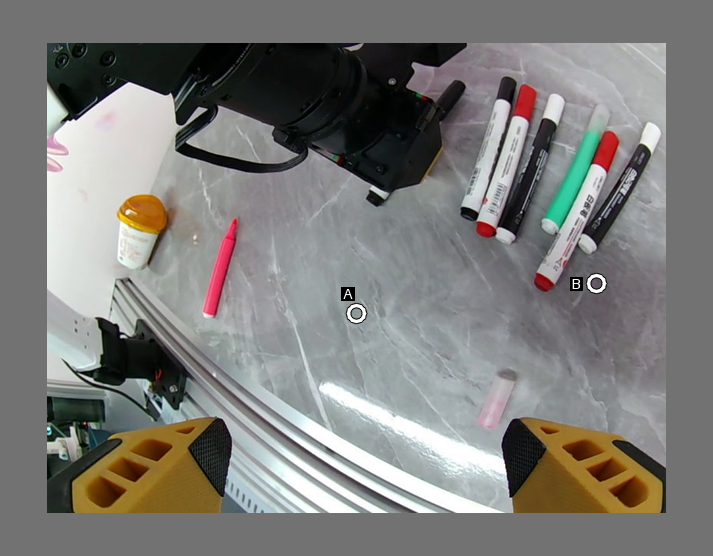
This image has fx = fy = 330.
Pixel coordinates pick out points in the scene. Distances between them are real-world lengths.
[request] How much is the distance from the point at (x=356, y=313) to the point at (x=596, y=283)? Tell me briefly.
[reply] I'd say 195 millimetres.
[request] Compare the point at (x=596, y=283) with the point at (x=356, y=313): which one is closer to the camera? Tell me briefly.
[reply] The point at (x=596, y=283), it seems.
